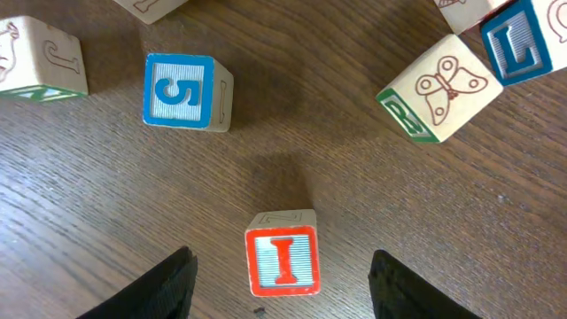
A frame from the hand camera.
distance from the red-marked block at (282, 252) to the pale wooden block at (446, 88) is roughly 3.6 in
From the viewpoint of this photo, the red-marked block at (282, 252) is 4.7 in away.
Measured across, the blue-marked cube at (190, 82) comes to 1.6 in.
